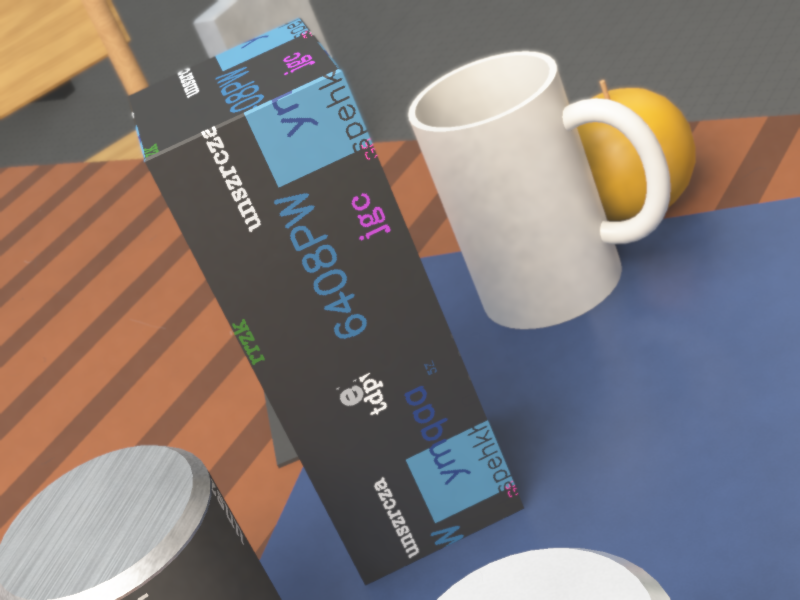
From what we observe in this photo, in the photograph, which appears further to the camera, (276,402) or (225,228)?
(276,402)

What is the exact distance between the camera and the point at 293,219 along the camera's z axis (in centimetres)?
43.6

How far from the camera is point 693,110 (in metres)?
2.22

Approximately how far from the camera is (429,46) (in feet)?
9.47

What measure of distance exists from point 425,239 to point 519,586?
1.387 feet

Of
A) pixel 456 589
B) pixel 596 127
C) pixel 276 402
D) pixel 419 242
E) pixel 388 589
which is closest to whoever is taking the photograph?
pixel 456 589

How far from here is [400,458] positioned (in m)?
0.49

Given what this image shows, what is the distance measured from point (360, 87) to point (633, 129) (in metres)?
2.31

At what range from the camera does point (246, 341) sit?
0.45 meters

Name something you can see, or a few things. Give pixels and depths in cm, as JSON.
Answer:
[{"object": "mug", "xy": [530, 186], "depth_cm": 57.2}]

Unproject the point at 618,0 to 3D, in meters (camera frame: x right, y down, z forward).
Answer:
(0.444, -0.608, 2.722)

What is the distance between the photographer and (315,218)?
437 millimetres

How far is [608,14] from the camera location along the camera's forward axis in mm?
2681

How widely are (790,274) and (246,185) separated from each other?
0.867ft

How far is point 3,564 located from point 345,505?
13.0 cm

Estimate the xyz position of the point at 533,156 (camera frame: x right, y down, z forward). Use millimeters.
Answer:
(56, -61, 566)

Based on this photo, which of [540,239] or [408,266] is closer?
[408,266]

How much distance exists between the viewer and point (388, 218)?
0.44 m
